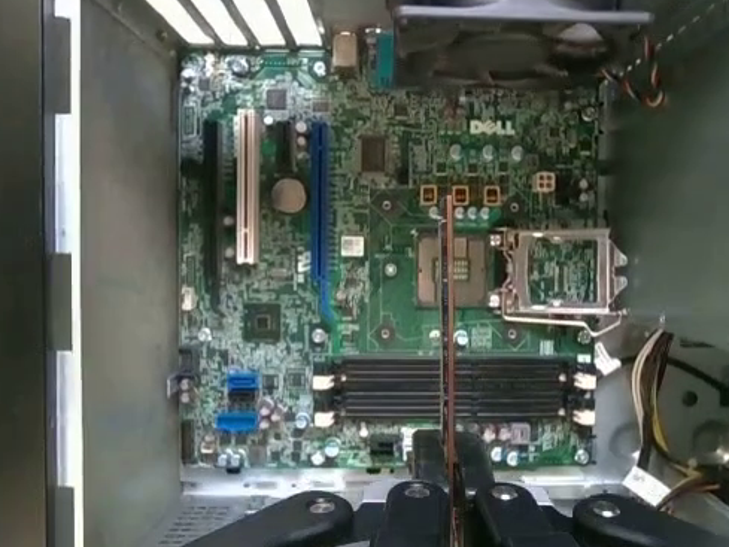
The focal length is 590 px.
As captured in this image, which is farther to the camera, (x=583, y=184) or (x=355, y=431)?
(x=355, y=431)

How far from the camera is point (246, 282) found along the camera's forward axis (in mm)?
349

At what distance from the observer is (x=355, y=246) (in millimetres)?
345

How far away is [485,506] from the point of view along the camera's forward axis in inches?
4.33

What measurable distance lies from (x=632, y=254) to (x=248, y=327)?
0.220 metres

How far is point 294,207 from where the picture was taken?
34.0 cm

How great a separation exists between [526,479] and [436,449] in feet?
0.770

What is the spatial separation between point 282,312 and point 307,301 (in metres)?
0.016

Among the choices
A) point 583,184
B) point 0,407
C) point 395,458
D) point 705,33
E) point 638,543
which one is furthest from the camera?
point 395,458

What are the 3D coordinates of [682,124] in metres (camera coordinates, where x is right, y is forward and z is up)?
(0.144, 0.255, 0.067)

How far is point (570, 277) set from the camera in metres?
0.341

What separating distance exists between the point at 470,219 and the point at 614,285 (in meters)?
0.089

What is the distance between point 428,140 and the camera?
341mm

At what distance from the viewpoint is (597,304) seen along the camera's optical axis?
1.043 feet

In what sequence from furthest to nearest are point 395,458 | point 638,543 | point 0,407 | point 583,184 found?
point 395,458 > point 583,184 > point 0,407 > point 638,543

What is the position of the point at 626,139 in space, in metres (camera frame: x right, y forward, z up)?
(0.146, 0.317, 0.075)

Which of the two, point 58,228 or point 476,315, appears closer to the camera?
point 58,228

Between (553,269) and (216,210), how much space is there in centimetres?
19.8

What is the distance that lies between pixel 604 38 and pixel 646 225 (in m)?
0.115

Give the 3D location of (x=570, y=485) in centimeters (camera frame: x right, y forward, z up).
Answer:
(12.6, 35.2, -13.0)

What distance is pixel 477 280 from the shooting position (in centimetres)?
34.1

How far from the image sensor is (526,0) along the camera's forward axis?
19.8cm
